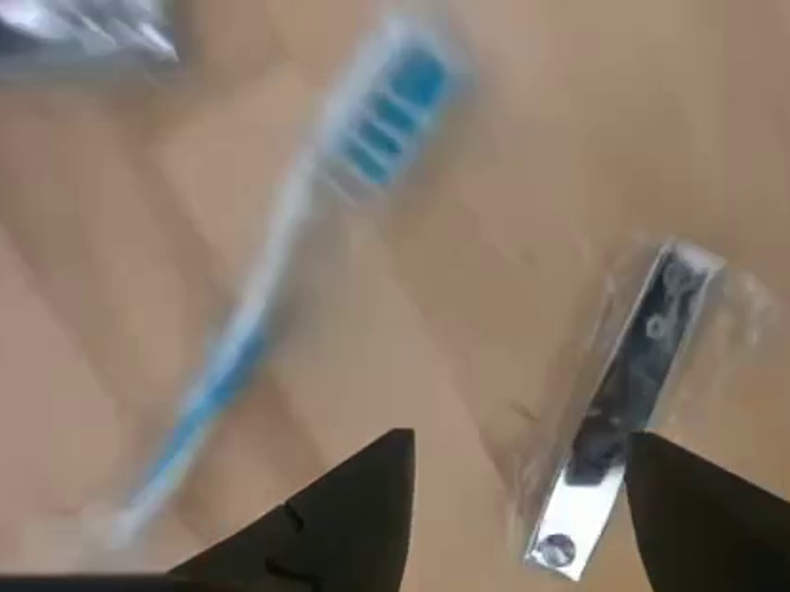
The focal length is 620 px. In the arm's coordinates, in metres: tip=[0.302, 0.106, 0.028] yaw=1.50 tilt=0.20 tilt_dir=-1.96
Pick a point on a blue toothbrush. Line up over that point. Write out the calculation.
Blue toothbrush: at (229, 361)
Where the gripper would land: (550, 382)
Offset right in the image: about -0.079 m
Offset up in the image: about 0.000 m
Image right, in the arm's axes = (cos(yaw), sin(yaw)) = (cos(1.50), sin(1.50)) = (0.071, 0.997)
Image up, in the arm's axes = (-sin(yaw), cos(yaw)) = (-0.997, 0.071)
Move = offset right * image right + offset up * image up = -0.079 * (0.071, 0.997) + 0.000 * (-0.997, 0.071) = (-0.006, -0.079) m
Target = tip + move = (0.302, 0.106) + (-0.006, -0.079) = (0.296, 0.027) m
Distance to move = sqrt((-0.006)^2 + (-0.079)^2) = 0.079 m
Lined up before the move (within 0.02 m)? 0.079 >= 0.02, so no
